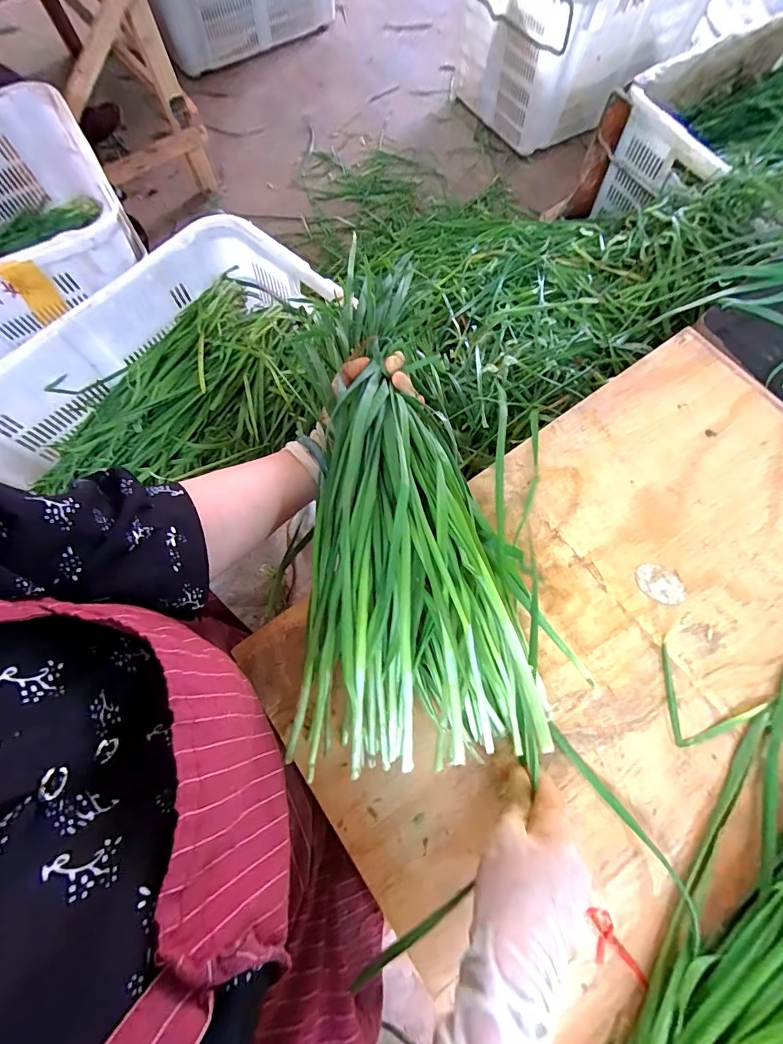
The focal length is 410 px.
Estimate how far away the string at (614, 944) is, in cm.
29.5
